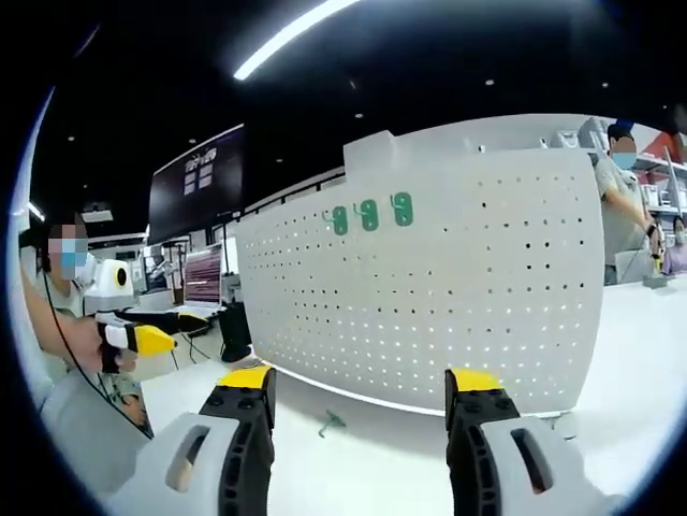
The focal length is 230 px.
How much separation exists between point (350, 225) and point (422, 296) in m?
0.146

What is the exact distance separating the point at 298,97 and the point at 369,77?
830 mm

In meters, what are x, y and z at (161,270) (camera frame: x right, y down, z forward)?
(-3.877, 0.115, 3.283)

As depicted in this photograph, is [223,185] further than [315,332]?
Yes

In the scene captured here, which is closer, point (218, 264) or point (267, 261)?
point (267, 261)

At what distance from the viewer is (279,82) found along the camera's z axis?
1719mm

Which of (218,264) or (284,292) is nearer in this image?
(284,292)

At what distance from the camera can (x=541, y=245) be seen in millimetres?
199

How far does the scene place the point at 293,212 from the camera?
397 millimetres

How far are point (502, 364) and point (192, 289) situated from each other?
1.060 meters

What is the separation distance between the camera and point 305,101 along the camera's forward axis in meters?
2.107

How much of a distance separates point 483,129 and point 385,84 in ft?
4.187

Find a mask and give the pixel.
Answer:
(624,160)

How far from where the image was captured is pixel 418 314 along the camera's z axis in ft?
0.963

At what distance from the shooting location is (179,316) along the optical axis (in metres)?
0.230

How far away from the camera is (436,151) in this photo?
2477 millimetres

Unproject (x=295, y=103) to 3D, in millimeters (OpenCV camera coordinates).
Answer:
(-716, -1893, 2120)

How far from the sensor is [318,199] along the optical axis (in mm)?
362
